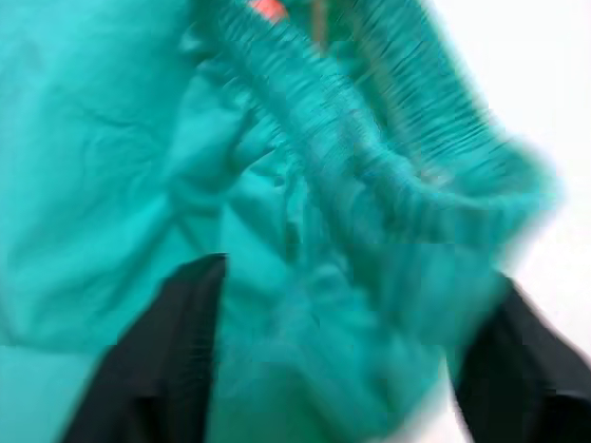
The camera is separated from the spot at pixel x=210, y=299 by 3.2 inches.
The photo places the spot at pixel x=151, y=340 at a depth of 2.7 inches.
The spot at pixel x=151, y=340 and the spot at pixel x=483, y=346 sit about 2.2 inches from each other.
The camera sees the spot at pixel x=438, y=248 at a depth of 2.8 inches.
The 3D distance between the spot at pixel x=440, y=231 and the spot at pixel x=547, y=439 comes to 1.5 inches.
